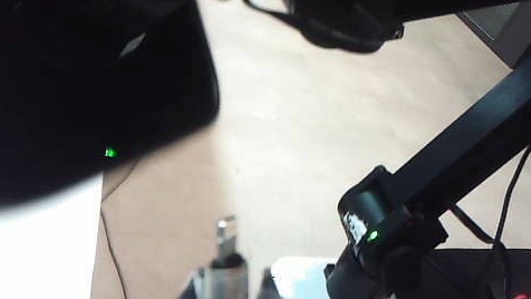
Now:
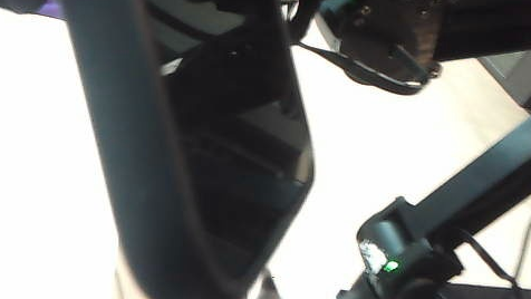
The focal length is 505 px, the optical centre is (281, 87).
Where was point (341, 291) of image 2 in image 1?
[329, 265]
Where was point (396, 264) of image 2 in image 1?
[376, 234]
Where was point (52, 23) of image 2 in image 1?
hidden
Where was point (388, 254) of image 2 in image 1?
[368, 224]
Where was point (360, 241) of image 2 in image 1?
[343, 214]
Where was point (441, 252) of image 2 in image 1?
[421, 219]
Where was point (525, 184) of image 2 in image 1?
[507, 146]
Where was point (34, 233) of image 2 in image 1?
[9, 231]
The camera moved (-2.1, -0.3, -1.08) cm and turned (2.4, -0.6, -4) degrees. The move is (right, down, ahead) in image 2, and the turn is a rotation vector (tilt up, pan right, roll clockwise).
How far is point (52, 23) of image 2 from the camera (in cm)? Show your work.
In image 1: hidden, so can't triangulate
Depth ≈ 70.5 cm
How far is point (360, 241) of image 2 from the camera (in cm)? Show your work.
In image 1: (343, 214)
Lens distortion: small
Corrected for the turn = (343, 214) rotated by (-2.4, 0.6, 4) degrees = (339, 241)
Shift in x = 339 - 360 = -21 px
Pixels from centre = 339 - 281 = 58 px
Depth = (focal length · move right - pixels from centre · move ahead) / shift = (505 · (-2.1) - 58 · (-1.08)) / (-21) = (-1060.5 - (-62.64)) / (-21) = -997.86 / (-21) = 47.5 cm
